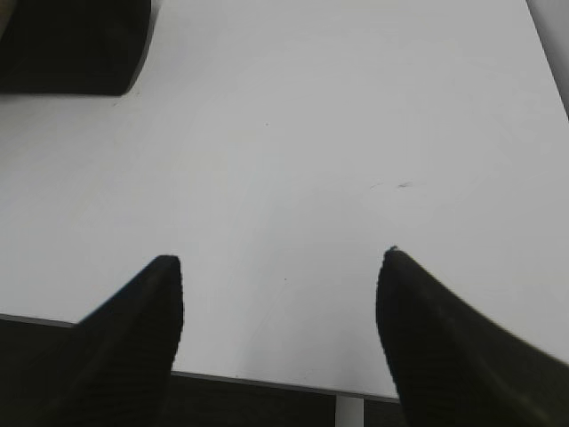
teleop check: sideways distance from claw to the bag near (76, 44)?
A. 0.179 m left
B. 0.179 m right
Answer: A
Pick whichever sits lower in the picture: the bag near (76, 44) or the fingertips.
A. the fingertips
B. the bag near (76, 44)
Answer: A
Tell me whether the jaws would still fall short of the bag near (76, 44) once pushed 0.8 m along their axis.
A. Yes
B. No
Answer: B
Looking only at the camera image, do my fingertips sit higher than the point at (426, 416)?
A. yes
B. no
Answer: A
